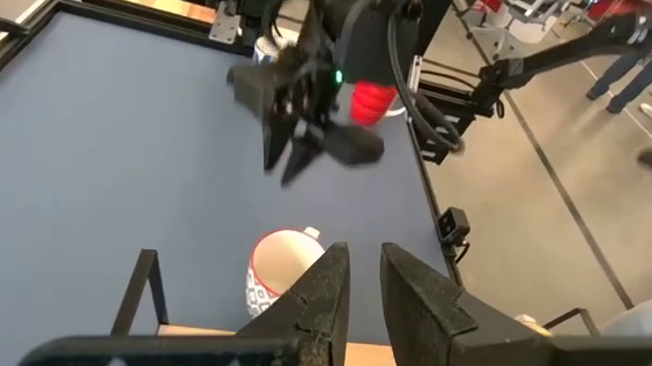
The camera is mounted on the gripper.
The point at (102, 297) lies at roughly 41.9 cm from the camera.
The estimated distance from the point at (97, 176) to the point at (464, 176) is 228.0 cm.
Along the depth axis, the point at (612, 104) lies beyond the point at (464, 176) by 146.3 cm.
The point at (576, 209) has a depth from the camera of 257.4 cm.
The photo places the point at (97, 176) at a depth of 52.1 cm.
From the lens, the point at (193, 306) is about 44.3 cm away.
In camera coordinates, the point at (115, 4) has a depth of 80.2 cm.
